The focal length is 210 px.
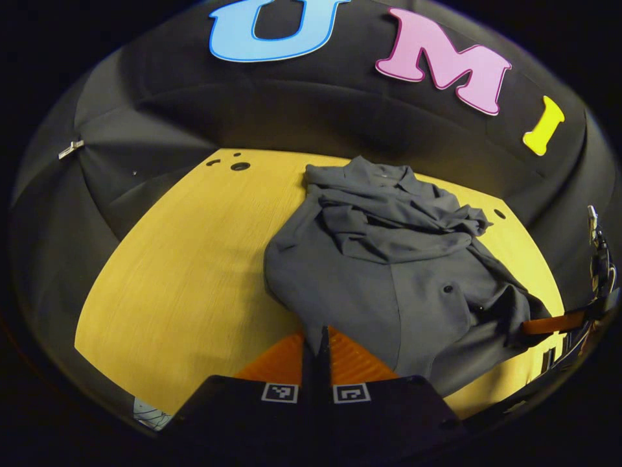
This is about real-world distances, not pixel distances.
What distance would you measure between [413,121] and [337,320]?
52.4 cm

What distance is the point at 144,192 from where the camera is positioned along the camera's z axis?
54.1cm

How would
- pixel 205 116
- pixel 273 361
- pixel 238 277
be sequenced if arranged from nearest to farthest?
pixel 273 361, pixel 238 277, pixel 205 116

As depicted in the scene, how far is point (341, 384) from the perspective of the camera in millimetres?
70

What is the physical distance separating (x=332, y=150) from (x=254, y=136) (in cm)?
23.6

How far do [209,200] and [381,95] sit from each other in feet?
1.57

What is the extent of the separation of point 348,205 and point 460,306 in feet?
0.86

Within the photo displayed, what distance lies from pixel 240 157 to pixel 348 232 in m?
0.44

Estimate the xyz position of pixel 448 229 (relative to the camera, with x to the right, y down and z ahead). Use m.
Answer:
(0.268, -0.011, 0.342)

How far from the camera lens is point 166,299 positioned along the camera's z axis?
0.24m

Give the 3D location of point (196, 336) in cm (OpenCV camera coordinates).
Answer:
(-15.0, 15.0, 20.8)

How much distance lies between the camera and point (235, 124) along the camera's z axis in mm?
499

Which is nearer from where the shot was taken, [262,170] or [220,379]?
[220,379]

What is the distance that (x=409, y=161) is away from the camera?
1.742 ft

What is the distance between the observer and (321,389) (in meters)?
0.07

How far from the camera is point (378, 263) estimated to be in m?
0.32

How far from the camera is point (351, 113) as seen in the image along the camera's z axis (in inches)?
16.75

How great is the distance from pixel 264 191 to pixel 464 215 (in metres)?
0.43

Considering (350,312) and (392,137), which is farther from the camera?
(392,137)

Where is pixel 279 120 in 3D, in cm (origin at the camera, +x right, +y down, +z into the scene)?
(-8.6, -34.4, 47.7)

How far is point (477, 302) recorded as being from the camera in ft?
0.77

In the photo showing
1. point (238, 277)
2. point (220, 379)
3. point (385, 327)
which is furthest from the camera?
point (238, 277)
